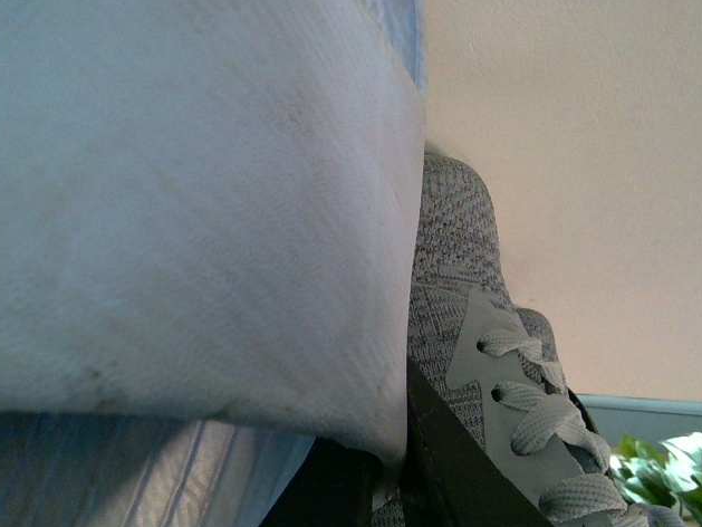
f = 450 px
(1) Looking at this photo, what's the depth of point (656,297) in millimeters? Leave out the unit.
Solution: 255
(2) Can you tell how far point (56,375) is from the camera in millimeters? Leave out the unit.
Solution: 71
(3) Which one is closer up, the grey knit sneaker @ (471,331) or point (522,473)?
Solution: point (522,473)
